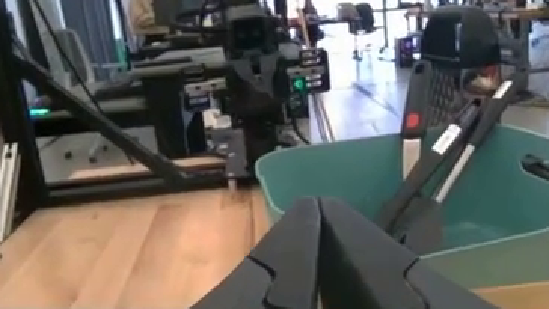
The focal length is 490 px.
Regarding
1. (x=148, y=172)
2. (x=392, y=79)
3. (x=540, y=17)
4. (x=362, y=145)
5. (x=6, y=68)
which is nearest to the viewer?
(x=362, y=145)

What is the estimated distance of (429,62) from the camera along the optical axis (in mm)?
617

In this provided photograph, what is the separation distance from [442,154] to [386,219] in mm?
87

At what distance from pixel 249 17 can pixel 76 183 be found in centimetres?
41.0

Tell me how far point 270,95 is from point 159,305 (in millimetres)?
249

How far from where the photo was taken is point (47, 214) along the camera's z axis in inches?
28.43

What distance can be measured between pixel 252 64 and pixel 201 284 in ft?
0.84

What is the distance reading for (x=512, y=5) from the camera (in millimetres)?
4257

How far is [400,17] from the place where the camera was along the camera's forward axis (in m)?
4.90

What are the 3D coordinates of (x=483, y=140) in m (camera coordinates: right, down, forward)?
(0.220, -0.015, 0.512)

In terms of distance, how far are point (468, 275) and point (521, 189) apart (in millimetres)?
158

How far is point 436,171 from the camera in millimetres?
489

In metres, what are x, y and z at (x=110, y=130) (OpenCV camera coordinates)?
(-0.250, -0.037, 0.748)

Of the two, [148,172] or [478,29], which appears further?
[148,172]

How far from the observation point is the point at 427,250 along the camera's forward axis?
47.0 cm

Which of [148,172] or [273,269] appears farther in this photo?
[148,172]

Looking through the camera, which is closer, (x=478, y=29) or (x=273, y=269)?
(x=273, y=269)

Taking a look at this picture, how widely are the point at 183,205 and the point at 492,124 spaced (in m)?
0.42

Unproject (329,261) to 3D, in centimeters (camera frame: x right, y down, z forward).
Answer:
(1.0, 1.9, 8.7)

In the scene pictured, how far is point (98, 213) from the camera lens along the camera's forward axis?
708 mm

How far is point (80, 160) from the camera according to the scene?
3411 millimetres

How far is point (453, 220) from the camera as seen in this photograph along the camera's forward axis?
0.54 metres

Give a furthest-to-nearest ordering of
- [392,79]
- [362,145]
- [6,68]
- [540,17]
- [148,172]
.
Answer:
[392,79] → [540,17] → [148,172] → [6,68] → [362,145]
